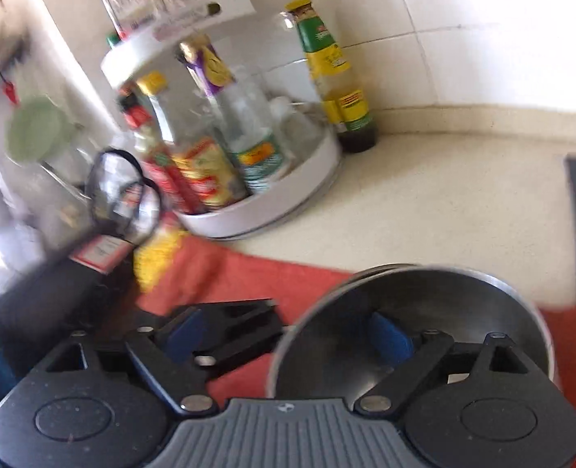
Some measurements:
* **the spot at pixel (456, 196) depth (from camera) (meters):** 0.32
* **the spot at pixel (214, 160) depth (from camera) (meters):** 0.38
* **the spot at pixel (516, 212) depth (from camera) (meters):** 0.26
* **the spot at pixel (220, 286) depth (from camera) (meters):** 0.38
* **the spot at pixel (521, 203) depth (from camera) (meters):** 0.27
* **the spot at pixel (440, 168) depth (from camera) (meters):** 0.37
